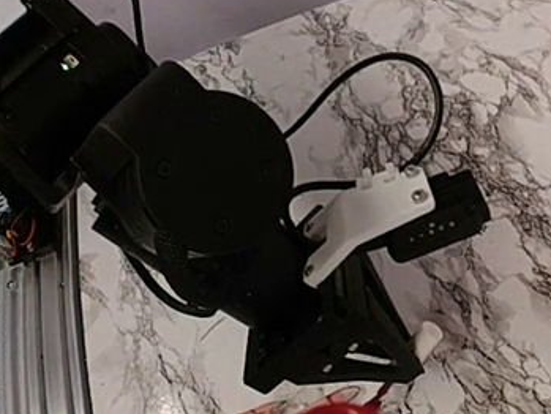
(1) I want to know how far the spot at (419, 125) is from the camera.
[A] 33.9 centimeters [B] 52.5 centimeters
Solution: B
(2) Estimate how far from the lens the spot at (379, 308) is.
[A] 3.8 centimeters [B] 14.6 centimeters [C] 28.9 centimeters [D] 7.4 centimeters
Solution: C
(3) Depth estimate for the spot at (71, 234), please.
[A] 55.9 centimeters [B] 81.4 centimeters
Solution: A
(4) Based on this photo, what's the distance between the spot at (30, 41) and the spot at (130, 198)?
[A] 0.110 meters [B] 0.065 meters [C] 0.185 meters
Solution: A
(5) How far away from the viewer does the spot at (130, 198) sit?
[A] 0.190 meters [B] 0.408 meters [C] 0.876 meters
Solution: A
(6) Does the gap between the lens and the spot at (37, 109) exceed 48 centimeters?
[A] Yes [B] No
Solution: B
